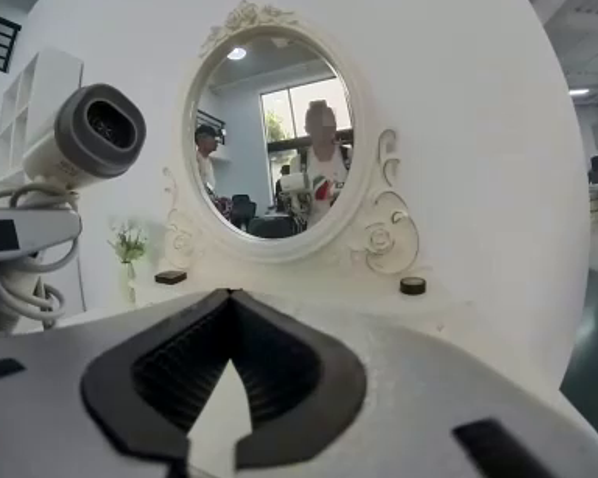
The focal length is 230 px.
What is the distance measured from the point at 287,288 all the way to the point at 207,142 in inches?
17.84

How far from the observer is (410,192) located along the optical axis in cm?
49.6

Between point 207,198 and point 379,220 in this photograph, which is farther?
point 207,198

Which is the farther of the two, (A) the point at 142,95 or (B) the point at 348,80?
(A) the point at 142,95

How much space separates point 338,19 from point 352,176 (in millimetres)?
398

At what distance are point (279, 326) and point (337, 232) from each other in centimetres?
46.1

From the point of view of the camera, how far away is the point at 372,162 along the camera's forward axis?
0.49 metres

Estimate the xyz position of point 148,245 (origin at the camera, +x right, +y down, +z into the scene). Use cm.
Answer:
(-46.2, 4.0, 64.6)

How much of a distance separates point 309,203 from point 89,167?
19.25 inches

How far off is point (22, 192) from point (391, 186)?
22.61 inches

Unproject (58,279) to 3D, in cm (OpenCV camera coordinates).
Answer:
(-106.4, 26.9, 74.7)

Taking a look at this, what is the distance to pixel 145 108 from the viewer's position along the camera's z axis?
59.0 cm

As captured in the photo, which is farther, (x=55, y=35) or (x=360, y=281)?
(x=55, y=35)

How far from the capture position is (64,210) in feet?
0.39

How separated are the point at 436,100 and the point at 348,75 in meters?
0.20

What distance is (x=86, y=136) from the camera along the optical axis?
0.318ft

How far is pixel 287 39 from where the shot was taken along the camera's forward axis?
482mm

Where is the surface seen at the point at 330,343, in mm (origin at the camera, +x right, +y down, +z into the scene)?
(11, 33, 78)

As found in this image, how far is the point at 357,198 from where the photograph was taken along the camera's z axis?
51.3 centimetres

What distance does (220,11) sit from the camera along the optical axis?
0.48m

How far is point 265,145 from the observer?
565 millimetres
